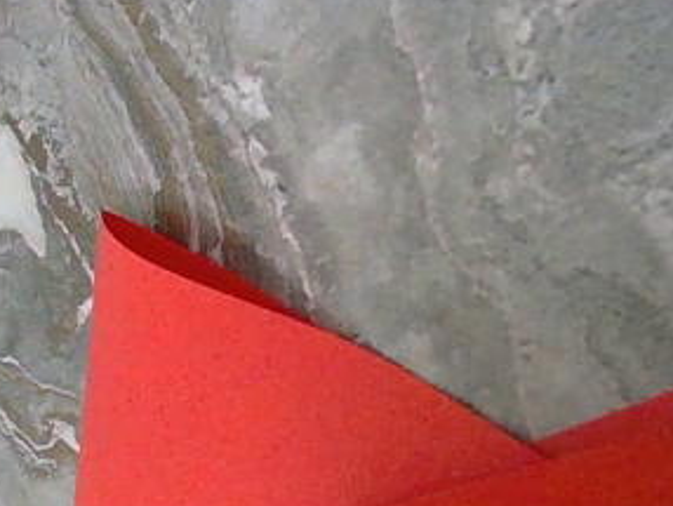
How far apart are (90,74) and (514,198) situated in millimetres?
63

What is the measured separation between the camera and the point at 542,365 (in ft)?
0.24

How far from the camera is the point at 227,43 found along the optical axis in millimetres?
94

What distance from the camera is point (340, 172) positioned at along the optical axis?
0.09 meters

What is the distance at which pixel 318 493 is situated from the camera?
0.09m

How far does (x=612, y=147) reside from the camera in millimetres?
66

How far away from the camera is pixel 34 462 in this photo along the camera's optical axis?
0.14 m

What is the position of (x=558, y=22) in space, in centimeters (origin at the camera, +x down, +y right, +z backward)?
(-1.7, 1.6, -6.8)

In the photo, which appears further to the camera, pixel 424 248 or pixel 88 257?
pixel 88 257

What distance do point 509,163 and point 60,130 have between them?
70 millimetres

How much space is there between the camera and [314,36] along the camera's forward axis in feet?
0.28

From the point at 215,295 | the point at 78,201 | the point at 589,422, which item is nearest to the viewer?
the point at 589,422

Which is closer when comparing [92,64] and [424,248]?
[424,248]

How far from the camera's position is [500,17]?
7.1 centimetres

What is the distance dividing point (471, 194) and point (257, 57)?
0.03m

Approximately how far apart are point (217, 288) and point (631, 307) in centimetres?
4.5

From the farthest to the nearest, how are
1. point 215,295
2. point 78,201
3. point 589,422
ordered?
point 78,201
point 215,295
point 589,422

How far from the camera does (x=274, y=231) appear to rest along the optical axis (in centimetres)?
9.3

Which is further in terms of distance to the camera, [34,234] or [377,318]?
[34,234]

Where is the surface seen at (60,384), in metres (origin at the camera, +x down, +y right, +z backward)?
(0.019, -0.040, -0.131)

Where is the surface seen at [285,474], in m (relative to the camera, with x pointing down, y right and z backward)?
(0.022, -0.005, -0.092)

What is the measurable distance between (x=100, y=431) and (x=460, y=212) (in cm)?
6.2
